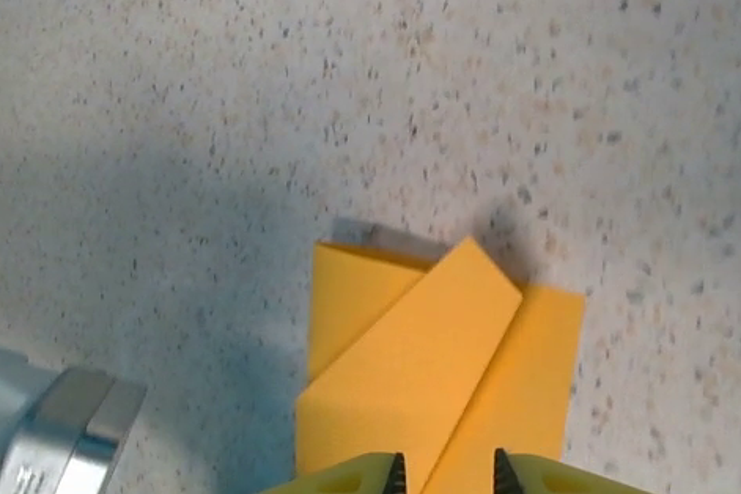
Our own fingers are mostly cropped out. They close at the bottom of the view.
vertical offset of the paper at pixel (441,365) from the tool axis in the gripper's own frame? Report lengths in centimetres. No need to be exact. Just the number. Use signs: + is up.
-4
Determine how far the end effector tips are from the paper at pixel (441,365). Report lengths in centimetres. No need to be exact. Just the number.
9
